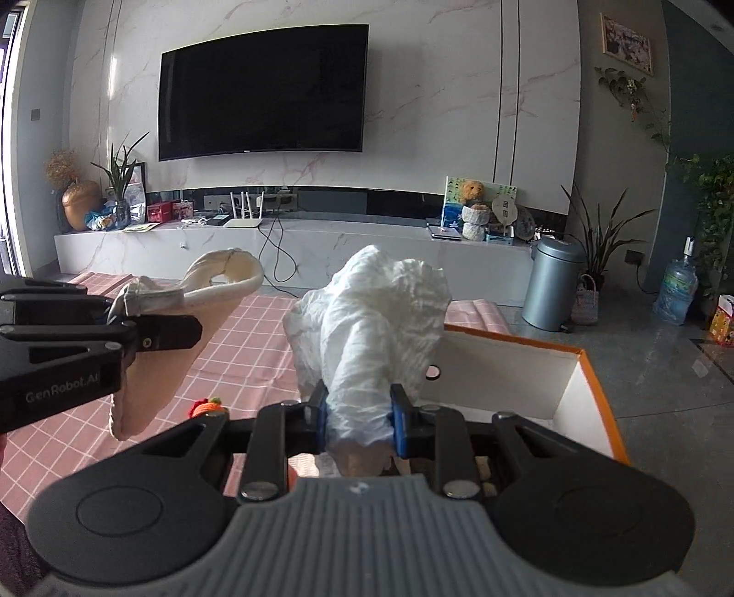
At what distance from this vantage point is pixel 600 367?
4.029 ft

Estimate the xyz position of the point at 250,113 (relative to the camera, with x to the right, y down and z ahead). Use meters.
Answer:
(-0.580, -1.015, 1.514)

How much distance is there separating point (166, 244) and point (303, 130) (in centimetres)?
97.4

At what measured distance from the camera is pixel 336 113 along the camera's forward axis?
1494 millimetres

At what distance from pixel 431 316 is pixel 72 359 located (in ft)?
0.48

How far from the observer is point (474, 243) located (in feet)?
5.18

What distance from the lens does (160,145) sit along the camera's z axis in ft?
5.26

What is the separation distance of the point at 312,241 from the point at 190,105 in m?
1.08

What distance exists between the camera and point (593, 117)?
4.650 ft

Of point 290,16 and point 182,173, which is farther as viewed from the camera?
point 182,173

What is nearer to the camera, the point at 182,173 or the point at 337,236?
the point at 337,236

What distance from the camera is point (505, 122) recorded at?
151.2 centimetres

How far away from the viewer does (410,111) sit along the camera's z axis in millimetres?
1546

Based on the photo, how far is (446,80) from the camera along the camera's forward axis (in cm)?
145.1

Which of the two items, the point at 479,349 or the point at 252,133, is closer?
the point at 479,349

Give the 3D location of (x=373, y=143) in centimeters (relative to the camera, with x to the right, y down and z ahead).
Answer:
(6.0, -85.7, 163.9)

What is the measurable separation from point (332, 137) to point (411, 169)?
44.1 cm

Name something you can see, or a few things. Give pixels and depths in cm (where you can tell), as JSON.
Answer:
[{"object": "small orange crocheted toy", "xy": [209, 407]}, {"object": "crumpled white cloth", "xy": [372, 317], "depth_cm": 13.0}, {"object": "open orange box", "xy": [597, 391], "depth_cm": 28.7}, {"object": "pink checked tablecloth", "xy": [257, 340], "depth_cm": 55.2}]
